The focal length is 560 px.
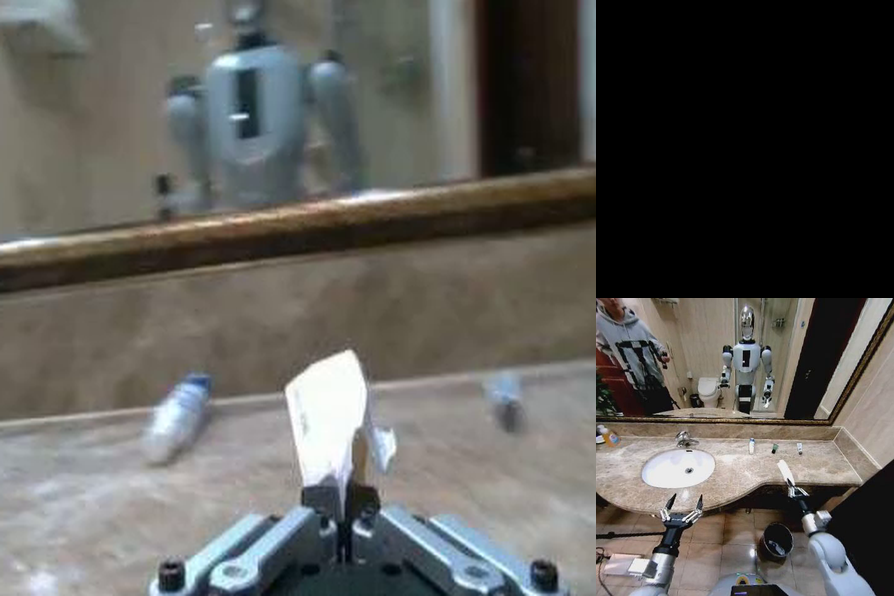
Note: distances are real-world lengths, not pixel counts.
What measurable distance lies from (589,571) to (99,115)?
3.305 m

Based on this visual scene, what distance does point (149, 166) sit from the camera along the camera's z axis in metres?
3.028

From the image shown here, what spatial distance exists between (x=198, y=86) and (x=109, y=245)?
82.7 centimetres

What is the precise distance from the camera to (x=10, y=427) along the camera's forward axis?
28.63 inches

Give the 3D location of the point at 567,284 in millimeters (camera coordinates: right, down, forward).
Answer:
(328, -12, 670)

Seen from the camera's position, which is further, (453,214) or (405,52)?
(405,52)

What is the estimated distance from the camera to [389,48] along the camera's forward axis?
252.6cm

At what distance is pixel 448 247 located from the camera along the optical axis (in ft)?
2.220

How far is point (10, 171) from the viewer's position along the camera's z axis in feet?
8.332

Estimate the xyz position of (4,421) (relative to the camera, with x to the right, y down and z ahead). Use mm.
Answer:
(-395, 124, 749)

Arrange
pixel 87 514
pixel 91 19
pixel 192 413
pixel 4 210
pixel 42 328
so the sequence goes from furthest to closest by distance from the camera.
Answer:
1. pixel 91 19
2. pixel 4 210
3. pixel 42 328
4. pixel 192 413
5. pixel 87 514

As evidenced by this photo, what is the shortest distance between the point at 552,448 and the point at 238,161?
117.1 centimetres

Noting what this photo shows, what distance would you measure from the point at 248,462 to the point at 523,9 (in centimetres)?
150.3

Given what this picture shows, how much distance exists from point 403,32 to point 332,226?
2057 millimetres

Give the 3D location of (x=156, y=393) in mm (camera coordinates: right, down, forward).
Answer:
(-184, 94, 725)

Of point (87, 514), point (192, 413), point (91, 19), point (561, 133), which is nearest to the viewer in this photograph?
point (87, 514)

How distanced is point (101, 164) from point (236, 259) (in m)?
2.803

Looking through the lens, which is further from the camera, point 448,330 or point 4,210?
point 4,210

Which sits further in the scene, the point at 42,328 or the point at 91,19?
the point at 91,19

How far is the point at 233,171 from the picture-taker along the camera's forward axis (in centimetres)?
153.6

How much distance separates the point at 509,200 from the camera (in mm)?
656

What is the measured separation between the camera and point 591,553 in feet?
1.139

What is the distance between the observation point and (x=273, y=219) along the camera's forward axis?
67.6 centimetres
